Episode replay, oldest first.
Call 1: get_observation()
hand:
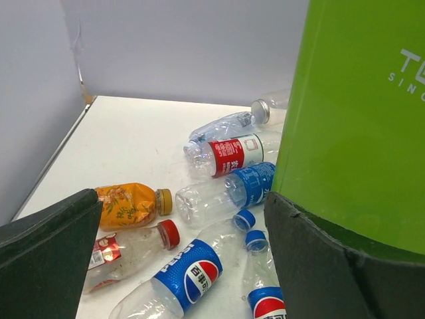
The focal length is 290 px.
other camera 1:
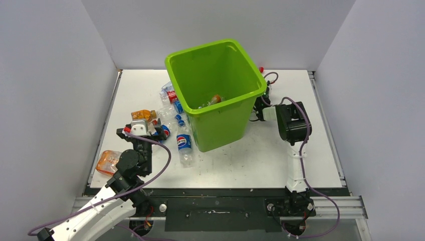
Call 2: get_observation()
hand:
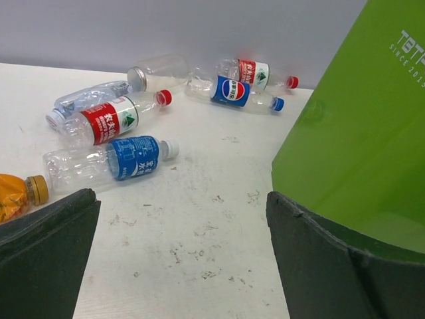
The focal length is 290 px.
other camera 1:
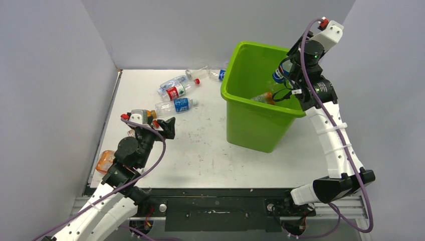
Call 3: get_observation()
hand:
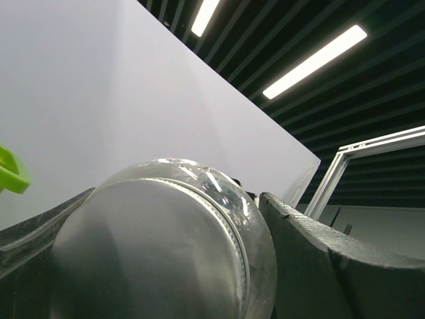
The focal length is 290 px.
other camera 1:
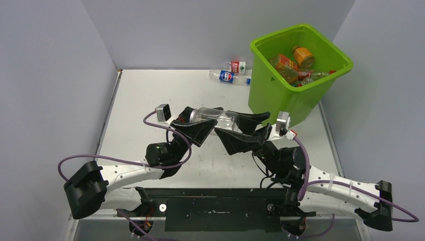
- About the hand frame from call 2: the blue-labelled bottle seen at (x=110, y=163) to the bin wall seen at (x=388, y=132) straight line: 0.366 metres
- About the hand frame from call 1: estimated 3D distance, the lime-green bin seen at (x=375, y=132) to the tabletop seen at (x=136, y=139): 0.473 metres
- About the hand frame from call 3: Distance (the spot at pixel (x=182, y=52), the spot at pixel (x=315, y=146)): 2.681 metres
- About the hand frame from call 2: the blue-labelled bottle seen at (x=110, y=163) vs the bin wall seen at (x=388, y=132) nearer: The bin wall
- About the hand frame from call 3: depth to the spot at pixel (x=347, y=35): 1.988 metres
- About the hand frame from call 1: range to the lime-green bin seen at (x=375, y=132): 0.213 metres
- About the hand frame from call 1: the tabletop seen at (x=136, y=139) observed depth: 0.596 metres
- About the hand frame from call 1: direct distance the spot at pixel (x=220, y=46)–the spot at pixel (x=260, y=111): 0.165 metres
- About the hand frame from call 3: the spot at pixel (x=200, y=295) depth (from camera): 0.081 metres
